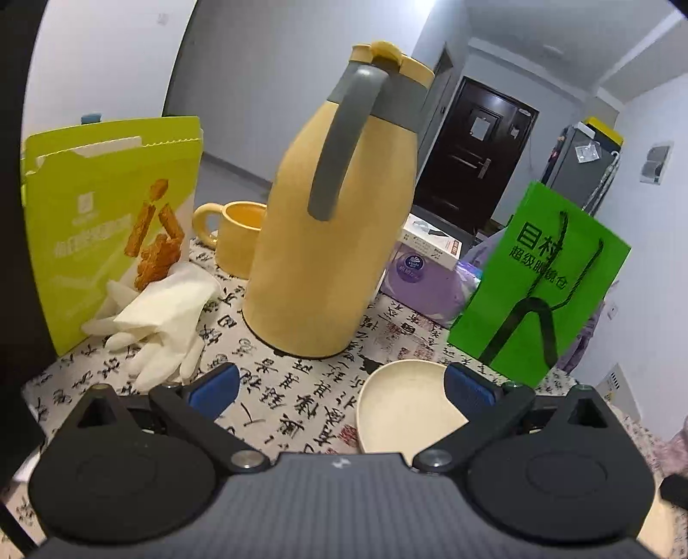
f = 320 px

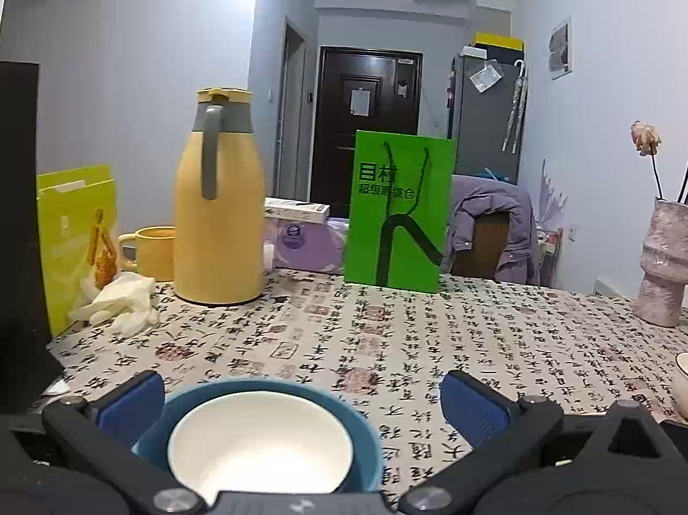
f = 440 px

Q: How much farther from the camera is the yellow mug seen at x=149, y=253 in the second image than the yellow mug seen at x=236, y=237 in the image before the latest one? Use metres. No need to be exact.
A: 0.32
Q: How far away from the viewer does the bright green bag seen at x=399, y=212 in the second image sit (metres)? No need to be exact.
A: 0.76
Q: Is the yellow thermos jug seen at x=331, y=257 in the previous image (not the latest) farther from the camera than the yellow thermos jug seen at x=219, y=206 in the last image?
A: No.
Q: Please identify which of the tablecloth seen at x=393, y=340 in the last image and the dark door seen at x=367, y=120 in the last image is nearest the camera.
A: tablecloth
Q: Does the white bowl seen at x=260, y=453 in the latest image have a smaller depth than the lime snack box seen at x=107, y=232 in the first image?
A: No.
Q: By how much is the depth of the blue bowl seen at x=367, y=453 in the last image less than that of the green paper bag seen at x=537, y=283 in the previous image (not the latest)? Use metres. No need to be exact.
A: 0.13
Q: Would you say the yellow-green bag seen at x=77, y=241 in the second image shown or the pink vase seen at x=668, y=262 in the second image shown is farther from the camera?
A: pink vase
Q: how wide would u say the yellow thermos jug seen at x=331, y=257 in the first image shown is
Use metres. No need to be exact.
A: 0.13
